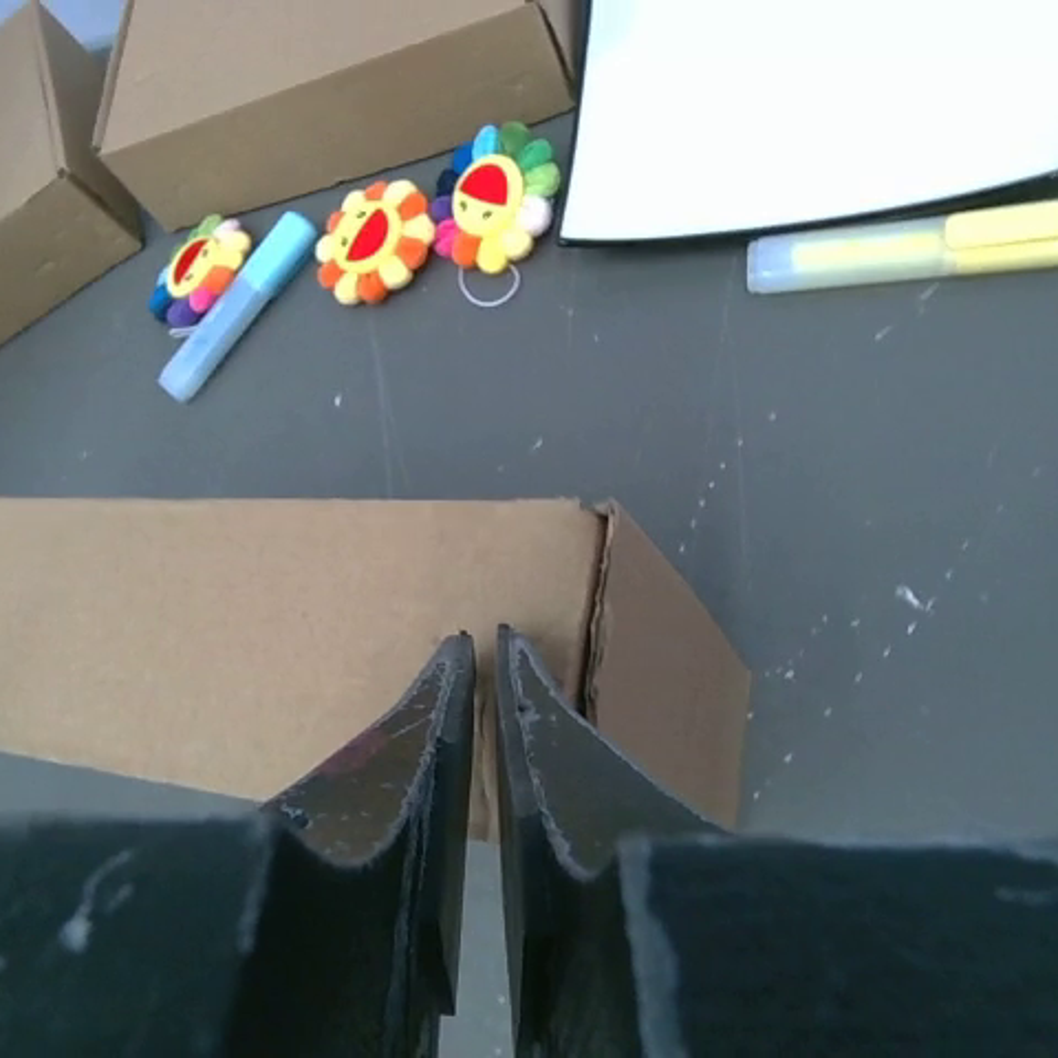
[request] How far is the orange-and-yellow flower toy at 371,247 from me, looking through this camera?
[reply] Depth: 42.6 centimeters.
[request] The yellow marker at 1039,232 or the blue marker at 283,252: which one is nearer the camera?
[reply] The yellow marker, it seems.
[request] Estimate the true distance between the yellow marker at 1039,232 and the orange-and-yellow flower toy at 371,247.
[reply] It comes to 28.6 centimeters.
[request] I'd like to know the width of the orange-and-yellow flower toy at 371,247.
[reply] I'd put it at 6.6 centimeters.
